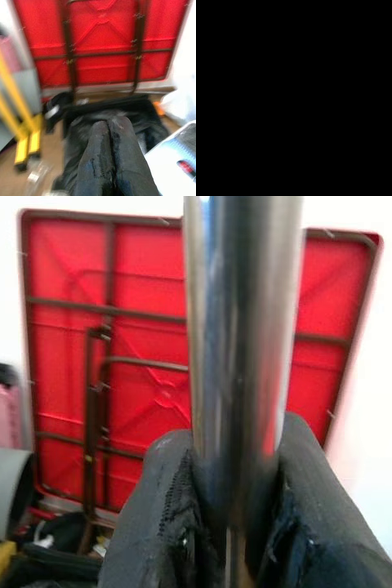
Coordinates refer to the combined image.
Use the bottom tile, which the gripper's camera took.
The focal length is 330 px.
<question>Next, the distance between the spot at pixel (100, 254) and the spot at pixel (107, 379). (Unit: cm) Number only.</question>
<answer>33.2</answer>
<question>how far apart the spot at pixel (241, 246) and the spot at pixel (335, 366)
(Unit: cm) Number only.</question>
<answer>81.0</answer>
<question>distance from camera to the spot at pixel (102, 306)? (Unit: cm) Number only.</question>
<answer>88.2</answer>
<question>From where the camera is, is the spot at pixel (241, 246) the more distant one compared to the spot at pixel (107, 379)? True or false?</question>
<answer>false</answer>
